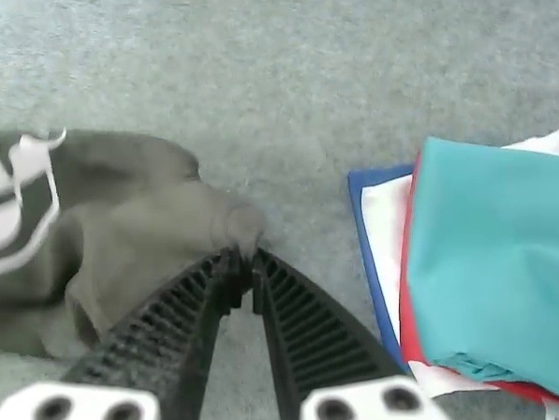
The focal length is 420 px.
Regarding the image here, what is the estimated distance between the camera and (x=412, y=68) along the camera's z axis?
35.0 cm

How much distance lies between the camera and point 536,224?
256mm

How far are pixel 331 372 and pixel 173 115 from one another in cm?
30.6

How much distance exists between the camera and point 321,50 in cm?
35.9

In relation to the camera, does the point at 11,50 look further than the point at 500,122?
Yes

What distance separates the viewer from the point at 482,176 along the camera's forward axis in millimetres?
266

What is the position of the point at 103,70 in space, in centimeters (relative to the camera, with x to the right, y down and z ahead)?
(-15.4, -12.2, 36.8)

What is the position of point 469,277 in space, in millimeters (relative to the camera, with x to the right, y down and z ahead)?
(110, 39, 250)

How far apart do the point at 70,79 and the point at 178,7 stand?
11.4 cm

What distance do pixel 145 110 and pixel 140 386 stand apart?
1.027ft

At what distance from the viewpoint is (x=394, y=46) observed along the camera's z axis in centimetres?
35.5

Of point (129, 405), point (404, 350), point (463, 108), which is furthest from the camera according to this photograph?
point (463, 108)

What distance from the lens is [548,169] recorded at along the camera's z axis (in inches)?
10.26

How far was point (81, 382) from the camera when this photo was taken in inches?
3.16

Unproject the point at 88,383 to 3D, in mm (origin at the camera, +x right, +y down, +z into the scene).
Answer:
(-36, 33, 80)

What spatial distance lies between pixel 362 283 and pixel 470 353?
0.343ft

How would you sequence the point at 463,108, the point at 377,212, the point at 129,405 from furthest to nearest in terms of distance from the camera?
the point at 463,108
the point at 377,212
the point at 129,405

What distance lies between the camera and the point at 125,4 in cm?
38.1

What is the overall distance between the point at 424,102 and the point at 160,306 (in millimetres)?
300

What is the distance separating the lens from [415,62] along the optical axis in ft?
1.152

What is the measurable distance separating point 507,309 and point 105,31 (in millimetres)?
379

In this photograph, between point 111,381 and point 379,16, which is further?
point 379,16
